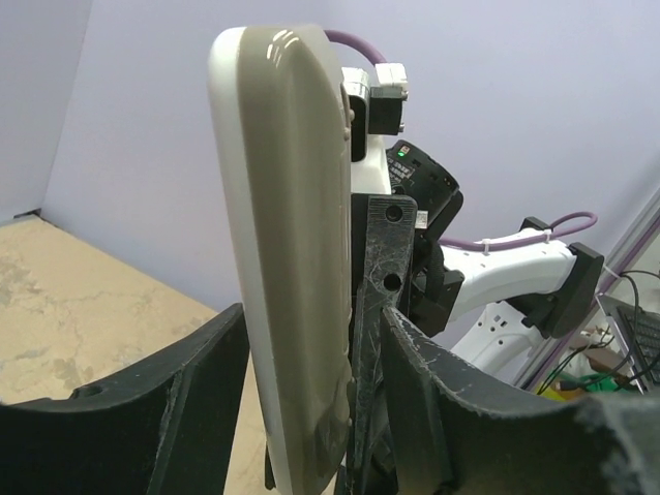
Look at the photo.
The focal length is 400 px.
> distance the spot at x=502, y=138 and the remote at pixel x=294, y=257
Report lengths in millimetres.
It comes to 681 mm.
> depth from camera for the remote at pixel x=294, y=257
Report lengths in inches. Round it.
It's 3 in away.
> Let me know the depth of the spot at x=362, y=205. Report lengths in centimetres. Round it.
It's 20 cm away.
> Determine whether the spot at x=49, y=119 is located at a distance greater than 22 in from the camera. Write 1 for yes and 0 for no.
1
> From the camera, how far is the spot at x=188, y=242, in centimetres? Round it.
The spot at x=188, y=242 sits about 82 cm away.
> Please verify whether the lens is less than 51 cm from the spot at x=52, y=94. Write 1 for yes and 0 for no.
0
